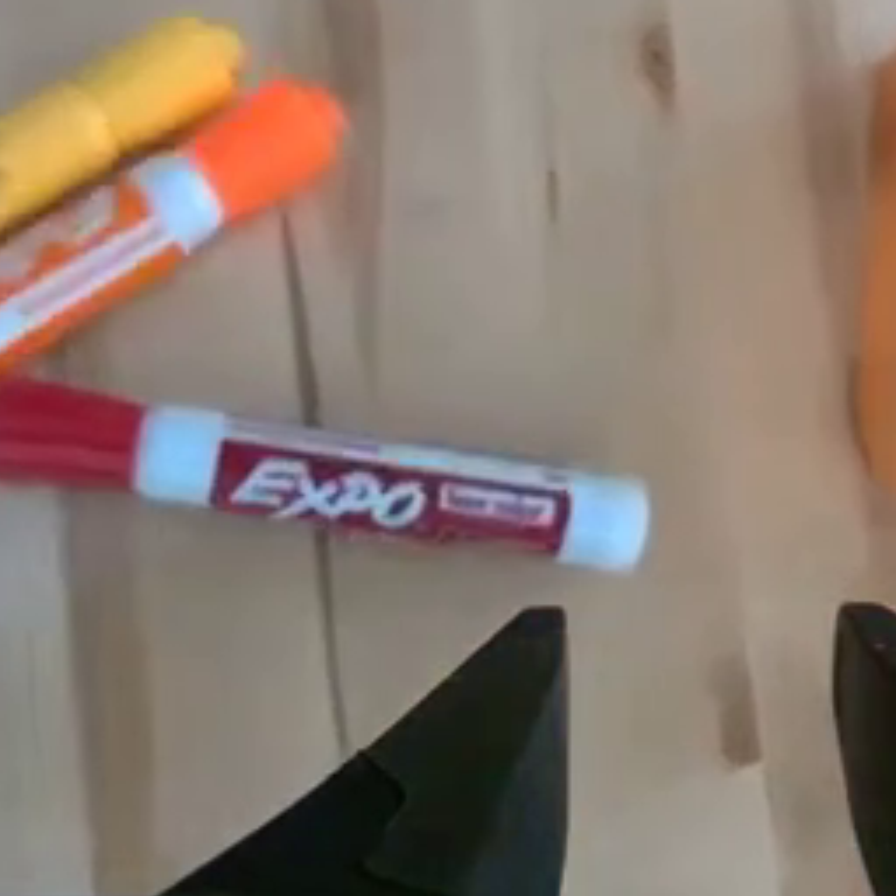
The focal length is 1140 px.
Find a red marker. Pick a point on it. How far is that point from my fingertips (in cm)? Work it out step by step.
Where the fingertips would meet: pixel (727, 664), depth: about 10.9 cm
Red marker: pixel (50, 432), depth: about 18.8 cm
Forward = object depth - fingertip depth = 18.8 - 10.9 = 7.9 cm
Right of the fingertips: about -10.4 cm
Down from the fingertips: about -2.5 cm
Total distance = sqrt(forward^2 + right^2 + down^2) = sqrt(7.9^2 + (-10.4)^2 + (-2.5)^2) = 13.3 cm
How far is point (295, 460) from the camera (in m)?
0.199
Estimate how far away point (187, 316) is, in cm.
21.1
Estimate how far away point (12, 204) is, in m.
0.188
